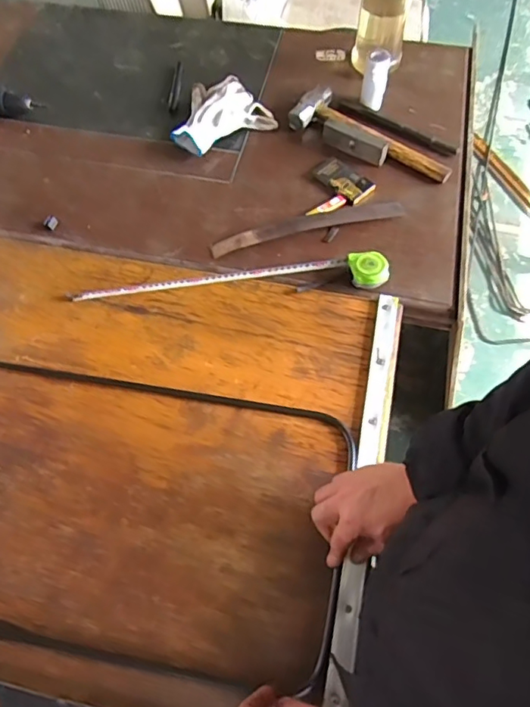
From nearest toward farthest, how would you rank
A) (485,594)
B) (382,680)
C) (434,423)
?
(485,594)
(382,680)
(434,423)

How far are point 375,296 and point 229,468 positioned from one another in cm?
34.5

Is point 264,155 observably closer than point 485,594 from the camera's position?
No

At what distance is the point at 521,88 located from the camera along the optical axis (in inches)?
84.83

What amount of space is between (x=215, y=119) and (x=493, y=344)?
1.09 meters

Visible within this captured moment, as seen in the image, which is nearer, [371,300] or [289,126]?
[371,300]

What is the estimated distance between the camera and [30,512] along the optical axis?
2.216 ft

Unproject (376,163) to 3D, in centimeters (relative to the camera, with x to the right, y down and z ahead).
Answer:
(20.0, -33.9, 93.7)

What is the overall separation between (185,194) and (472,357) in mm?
1067

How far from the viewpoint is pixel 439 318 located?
82.1cm

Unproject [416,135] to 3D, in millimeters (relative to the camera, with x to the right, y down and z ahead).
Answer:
(277, -399, 961)

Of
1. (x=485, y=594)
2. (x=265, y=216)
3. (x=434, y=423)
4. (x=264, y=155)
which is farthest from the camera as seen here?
(x=264, y=155)

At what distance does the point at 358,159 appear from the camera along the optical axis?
0.95m

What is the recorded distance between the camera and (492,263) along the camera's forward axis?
68.92 inches

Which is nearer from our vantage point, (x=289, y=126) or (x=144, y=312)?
(x=144, y=312)

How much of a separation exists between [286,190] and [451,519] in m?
0.68

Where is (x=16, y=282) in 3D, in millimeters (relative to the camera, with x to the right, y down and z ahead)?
(-403, -115, 850)

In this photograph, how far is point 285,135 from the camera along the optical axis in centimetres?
100.0

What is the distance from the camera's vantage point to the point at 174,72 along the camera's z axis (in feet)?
3.41

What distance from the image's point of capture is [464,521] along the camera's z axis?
1.144ft

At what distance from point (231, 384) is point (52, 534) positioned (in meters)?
0.30

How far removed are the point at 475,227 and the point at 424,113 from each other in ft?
2.98

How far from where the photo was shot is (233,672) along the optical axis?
0.59m
